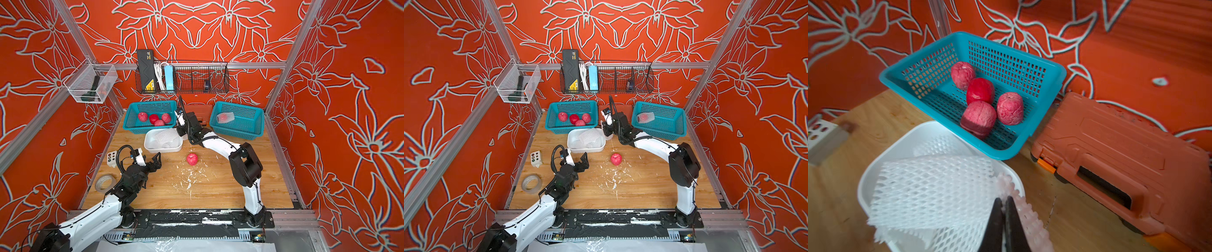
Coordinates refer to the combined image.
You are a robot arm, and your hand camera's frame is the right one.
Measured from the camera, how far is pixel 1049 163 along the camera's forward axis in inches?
11.16

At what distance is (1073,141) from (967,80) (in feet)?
0.989

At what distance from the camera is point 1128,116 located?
1.067 feet

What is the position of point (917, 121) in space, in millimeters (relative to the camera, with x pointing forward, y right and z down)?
(378, -243, -12)

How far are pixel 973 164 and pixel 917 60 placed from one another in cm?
32.3

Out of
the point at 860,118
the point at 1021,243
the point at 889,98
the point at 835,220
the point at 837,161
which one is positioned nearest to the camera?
the point at 1021,243

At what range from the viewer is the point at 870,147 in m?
0.330

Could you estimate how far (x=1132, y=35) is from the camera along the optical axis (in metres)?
0.261

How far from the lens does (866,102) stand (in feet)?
1.345

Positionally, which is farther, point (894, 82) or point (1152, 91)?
point (894, 82)

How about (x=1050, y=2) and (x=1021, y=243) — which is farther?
(x=1050, y=2)

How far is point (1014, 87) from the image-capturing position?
434mm

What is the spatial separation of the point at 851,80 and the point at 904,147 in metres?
0.323

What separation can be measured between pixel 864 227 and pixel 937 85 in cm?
33.4

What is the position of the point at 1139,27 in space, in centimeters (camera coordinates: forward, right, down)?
(25.0, 21.6, -15.4)

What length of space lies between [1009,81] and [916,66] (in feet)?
0.821

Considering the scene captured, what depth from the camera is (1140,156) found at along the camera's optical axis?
0.272 meters

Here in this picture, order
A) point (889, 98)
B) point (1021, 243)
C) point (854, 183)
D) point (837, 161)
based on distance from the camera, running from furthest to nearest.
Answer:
point (889, 98), point (837, 161), point (854, 183), point (1021, 243)

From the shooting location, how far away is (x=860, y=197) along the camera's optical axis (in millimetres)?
211

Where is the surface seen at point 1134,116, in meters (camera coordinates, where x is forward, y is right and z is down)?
(0.336, 0.272, -0.019)

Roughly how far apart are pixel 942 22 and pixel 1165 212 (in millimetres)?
711

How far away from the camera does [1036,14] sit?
33.2cm

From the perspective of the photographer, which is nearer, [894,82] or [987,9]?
[894,82]
